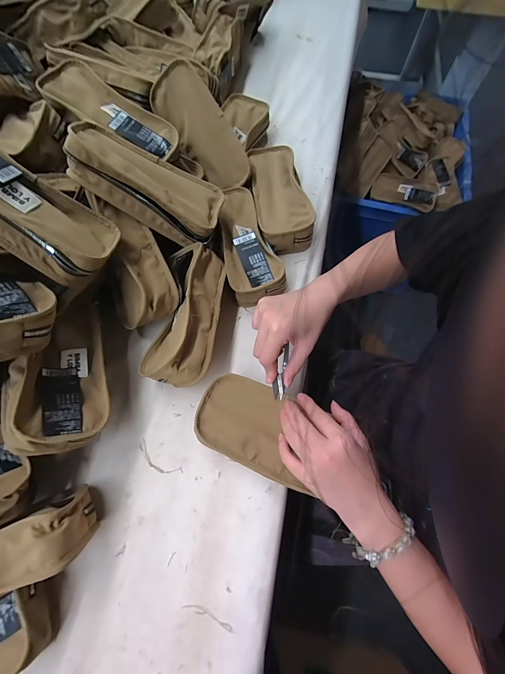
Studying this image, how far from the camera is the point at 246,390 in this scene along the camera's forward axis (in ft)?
1.153

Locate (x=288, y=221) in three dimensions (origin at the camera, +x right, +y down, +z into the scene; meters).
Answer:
(0.055, -0.176, 0.444)

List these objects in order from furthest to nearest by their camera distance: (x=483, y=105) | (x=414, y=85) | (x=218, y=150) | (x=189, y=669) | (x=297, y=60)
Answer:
1. (x=414, y=85)
2. (x=483, y=105)
3. (x=297, y=60)
4. (x=218, y=150)
5. (x=189, y=669)

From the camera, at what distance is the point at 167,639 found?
1.004 ft

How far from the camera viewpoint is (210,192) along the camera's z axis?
16.29 inches

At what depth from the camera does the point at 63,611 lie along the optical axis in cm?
32.0

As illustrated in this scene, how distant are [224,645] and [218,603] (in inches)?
1.44

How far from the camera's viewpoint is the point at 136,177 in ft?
1.156

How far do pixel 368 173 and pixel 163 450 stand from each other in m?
0.964

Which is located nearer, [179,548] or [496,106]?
[179,548]

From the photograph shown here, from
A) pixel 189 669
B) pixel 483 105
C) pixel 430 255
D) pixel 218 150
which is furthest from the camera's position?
pixel 483 105

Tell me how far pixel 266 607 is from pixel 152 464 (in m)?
0.204

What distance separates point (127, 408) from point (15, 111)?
46.3cm

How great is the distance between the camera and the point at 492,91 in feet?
3.483

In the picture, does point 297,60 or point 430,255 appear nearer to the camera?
point 430,255

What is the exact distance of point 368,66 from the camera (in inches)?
65.68

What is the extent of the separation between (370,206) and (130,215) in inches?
31.11

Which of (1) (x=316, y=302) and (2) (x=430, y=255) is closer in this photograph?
(1) (x=316, y=302)

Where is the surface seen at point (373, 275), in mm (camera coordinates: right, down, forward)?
(163, -82, 389)

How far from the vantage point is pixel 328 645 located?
0.824 metres

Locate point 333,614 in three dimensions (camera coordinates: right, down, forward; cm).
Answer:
(26.5, 90.5, 92.2)

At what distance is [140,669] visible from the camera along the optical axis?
11.69 inches

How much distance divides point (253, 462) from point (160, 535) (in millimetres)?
144
